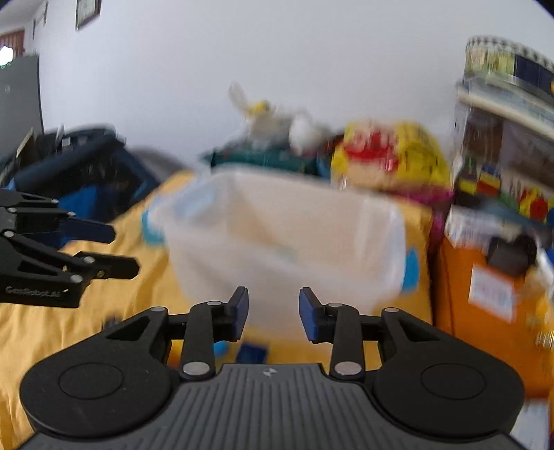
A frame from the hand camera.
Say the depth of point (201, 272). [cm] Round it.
28 cm
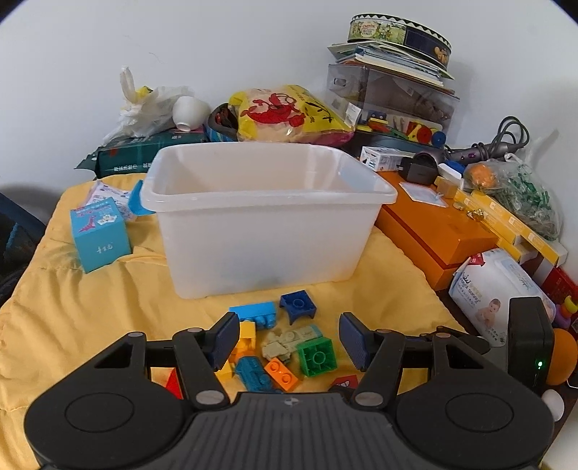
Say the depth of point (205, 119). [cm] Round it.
58 cm
